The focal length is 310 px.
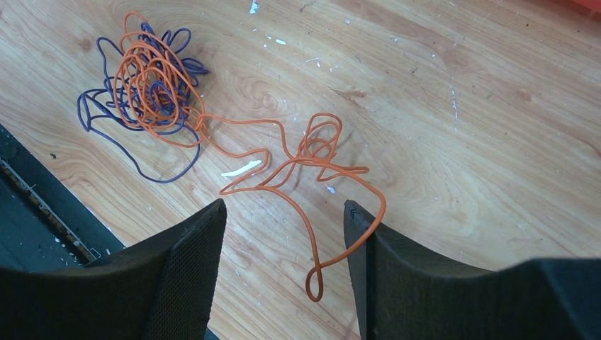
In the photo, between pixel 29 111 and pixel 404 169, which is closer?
pixel 404 169

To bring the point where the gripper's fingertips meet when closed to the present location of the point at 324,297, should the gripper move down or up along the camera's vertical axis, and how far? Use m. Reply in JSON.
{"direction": "down", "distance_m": 0.070}

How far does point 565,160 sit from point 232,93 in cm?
23.5

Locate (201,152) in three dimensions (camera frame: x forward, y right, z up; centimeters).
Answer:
(24.7, -7.8, 1.3)

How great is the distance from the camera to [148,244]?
0.301 ft

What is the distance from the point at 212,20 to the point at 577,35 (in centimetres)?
26.8

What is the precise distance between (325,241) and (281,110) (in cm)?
10.4

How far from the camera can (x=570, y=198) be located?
18.4 centimetres

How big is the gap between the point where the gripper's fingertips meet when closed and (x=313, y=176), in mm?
77

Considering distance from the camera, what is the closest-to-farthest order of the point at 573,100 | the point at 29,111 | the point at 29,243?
1. the point at 573,100
2. the point at 29,243
3. the point at 29,111

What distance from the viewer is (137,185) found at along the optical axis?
0.26 metres

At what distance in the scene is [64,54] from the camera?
299 mm

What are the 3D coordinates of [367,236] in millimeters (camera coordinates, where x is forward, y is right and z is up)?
(102, 23, -23)

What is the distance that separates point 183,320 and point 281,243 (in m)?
0.13

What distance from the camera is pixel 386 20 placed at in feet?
0.74

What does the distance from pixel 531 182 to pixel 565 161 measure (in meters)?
0.02

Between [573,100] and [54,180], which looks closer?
[573,100]

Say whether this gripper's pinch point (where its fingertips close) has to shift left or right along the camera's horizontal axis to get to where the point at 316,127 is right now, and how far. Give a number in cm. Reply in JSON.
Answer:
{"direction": "right", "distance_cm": 2.0}

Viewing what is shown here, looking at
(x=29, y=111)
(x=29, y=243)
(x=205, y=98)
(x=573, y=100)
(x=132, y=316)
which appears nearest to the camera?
(x=132, y=316)

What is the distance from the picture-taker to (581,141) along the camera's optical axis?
0.614 feet

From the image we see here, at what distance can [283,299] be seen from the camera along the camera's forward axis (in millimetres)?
216

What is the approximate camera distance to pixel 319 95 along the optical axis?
231mm

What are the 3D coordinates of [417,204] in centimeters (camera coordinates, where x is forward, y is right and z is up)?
(20.4, 8.1, -2.4)

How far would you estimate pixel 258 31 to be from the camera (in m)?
0.25

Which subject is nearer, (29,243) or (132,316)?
(132,316)

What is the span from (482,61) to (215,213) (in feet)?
0.66

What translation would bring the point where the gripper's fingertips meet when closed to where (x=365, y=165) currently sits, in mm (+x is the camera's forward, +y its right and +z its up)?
(67, 54, 22)
